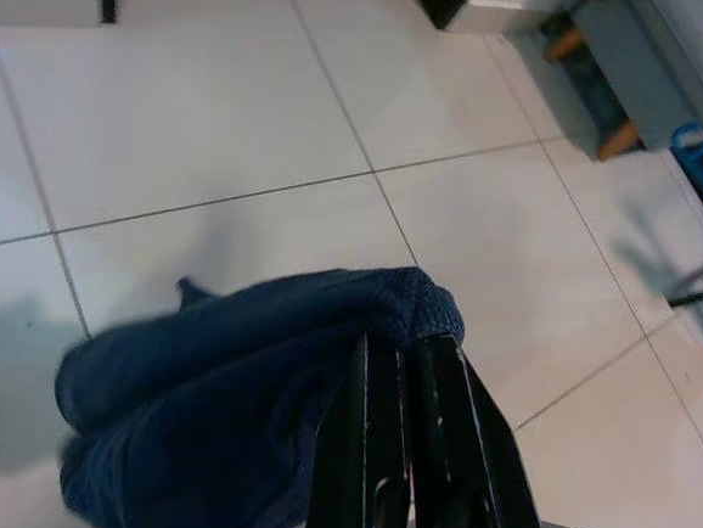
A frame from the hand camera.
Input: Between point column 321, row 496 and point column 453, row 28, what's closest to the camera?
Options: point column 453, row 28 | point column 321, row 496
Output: point column 321, row 496
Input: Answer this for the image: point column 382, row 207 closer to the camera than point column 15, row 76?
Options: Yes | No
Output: No
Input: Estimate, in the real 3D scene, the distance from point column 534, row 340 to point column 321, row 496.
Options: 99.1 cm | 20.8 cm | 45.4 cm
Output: 99.1 cm
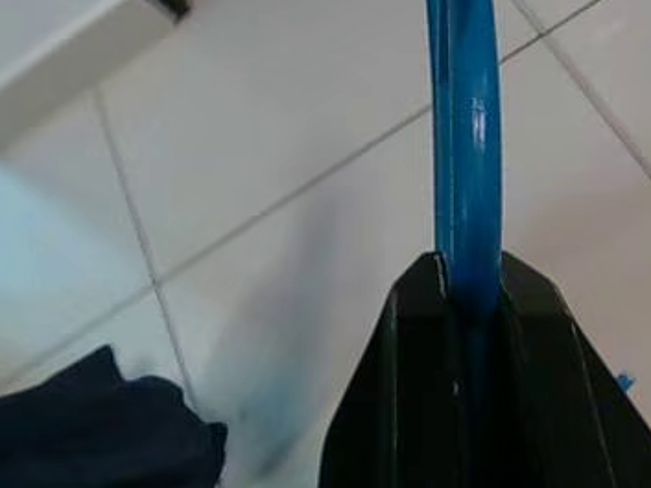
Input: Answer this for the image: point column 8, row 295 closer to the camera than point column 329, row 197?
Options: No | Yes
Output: No
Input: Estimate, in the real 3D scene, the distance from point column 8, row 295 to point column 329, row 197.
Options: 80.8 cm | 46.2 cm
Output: 46.2 cm
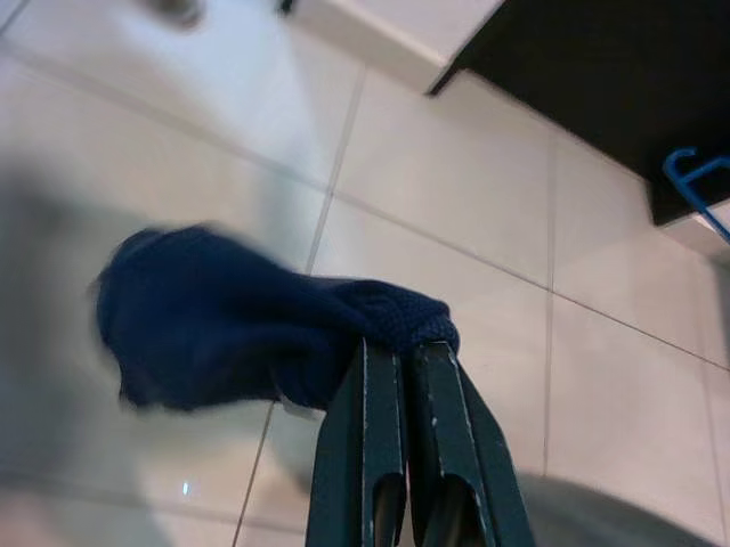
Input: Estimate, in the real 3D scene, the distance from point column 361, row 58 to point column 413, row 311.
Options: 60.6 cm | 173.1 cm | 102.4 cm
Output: 102.4 cm
